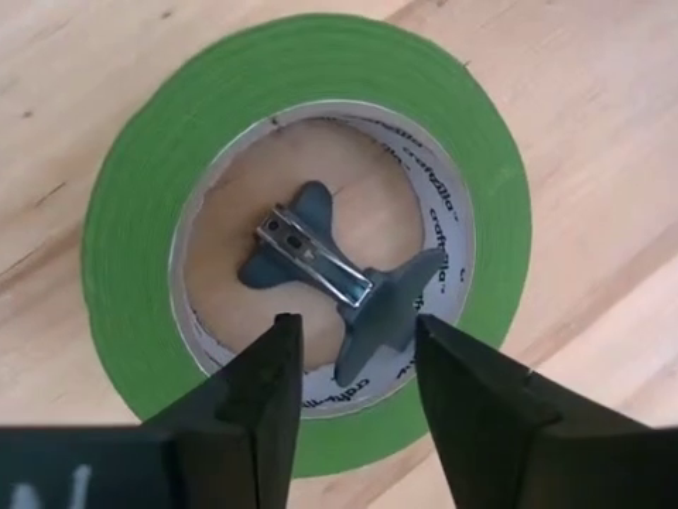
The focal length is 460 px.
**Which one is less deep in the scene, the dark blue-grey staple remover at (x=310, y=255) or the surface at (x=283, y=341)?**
The surface at (x=283, y=341).

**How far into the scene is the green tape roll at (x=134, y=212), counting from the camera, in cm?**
10 centimetres.

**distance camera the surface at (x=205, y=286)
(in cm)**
13 centimetres.

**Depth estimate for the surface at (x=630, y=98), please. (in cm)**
17 centimetres.

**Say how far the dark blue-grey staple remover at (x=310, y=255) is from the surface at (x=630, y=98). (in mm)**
139 millimetres.

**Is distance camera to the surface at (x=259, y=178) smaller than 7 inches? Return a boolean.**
True

